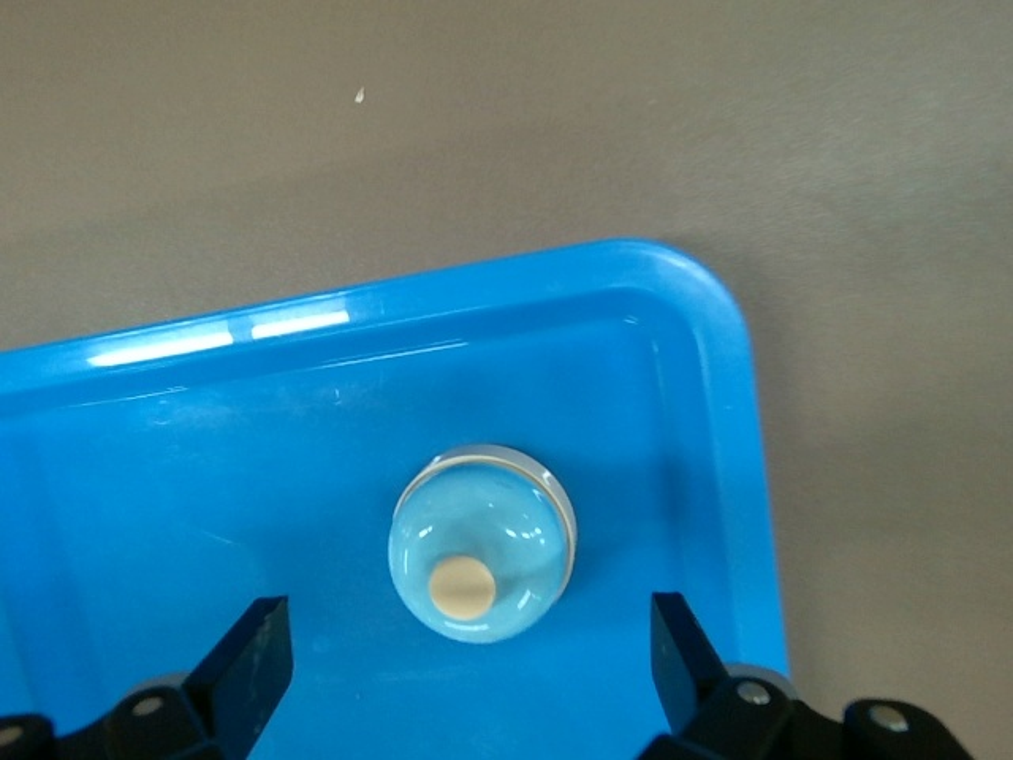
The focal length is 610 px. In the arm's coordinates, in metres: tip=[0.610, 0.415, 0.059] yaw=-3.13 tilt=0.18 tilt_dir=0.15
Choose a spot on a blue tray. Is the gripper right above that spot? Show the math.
Blue tray: pixel (713, 396)
Spot straight below the gripper: (482, 578)
Gap right in the image ≈ 0.066 m
Gap up in the image ≈ 0.053 m
Image right, in the arm's axes = (cos(yaw), sin(yaw)) = (cos(-3.13), sin(-3.13)) = (-1.000, -0.012)
Image up, in the arm's axes = (-sin(yaw), cos(yaw)) = (0.012, -1.000)
Move = gap right × image right + gap up × image up = 0.066 × (-1.000, -0.012) + 0.053 × (0.012, -1.000) = (-0.065, -0.054) m
New position = tip + move = (0.610, 0.415) + (-0.065, -0.054) = (0.545, 0.361) m
Length of the move = √((-0.065)² + (-0.054)²) = 0.085 m
Lined up (within 0.02 m)? 0.085 ≥ 0.02, so no
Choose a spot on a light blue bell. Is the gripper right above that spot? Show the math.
Light blue bell: pixel (480, 545)
Spot straight below the gripper: (482, 578)
Gap right in the image ≈ -0.002 m
Gap up in the image ≈ 0.008 m
Image right, in the arm's axes = (cos(yaw), sin(yaw)) = (cos(-3.13), sin(-3.13)) = (-1.000, -0.012)
Image up, in the arm's axes = (-sin(yaw), cos(yaw)) = (0.012, -1.000)
Move = gap right × image right + gap up × image up = -0.002 × (-1.000, -0.012) + 0.008 × (0.012, -1.000) = (0.002, -0.008) m
New position = tip + move = (0.610, 0.415) + (0.002, -0.008) = (0.612, 0.407) m
Length of the move = √(0.002² + (-0.008)²) = 0.008 m
Lined up (within 0.02 m)? 0.008 < 0.02, so yes
